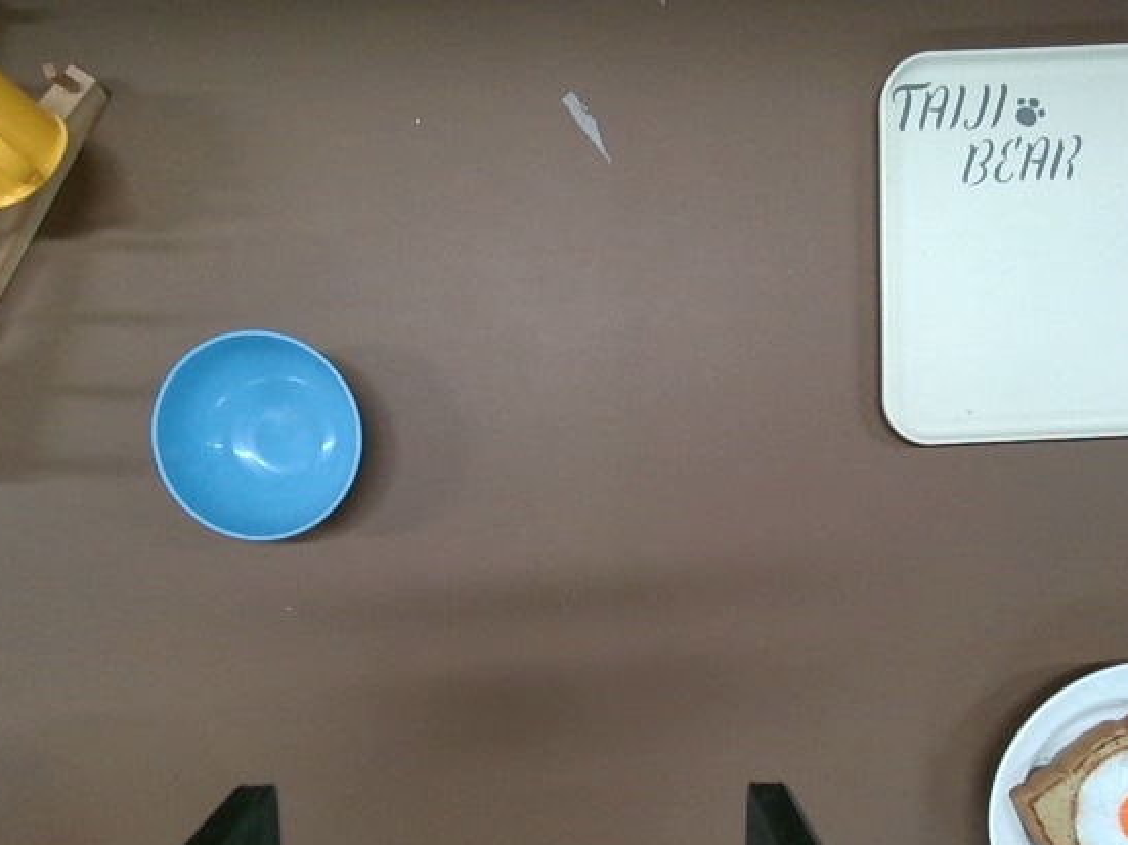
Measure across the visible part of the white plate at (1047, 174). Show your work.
True size: about 26.5 cm
Endpoints: (1045, 47), (1051, 436)
Size in pixels = sqrt((1051 - 1045)^2 + (436 - 47)^2) = 389 px
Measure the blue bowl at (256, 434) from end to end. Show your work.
True size: about 13.5 cm
Endpoints: (256, 330), (256, 539)
Size in pixels = 539 - 330 = 209 px
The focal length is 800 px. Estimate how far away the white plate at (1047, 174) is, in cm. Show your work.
Depth = focal length * true size / size in pixels = 800 * 26.5 / 389 = 54.5 cm
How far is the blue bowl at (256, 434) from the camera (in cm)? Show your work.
Depth = focal length * true size / size in pixels = 800 * 13.5 / 209 = 51.7 cm
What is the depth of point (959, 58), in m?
0.54
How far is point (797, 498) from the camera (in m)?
0.56
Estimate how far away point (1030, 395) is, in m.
0.56
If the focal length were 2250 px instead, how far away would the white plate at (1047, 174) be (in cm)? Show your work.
Depth = focal length * true size / size in pixels = 2250 * 26.5 / 389 = 153.3 cm
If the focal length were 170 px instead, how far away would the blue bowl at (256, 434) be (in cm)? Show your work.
Depth = focal length * true size / size in pixels = 170 * 13.5 / 209 = 11.0 cm
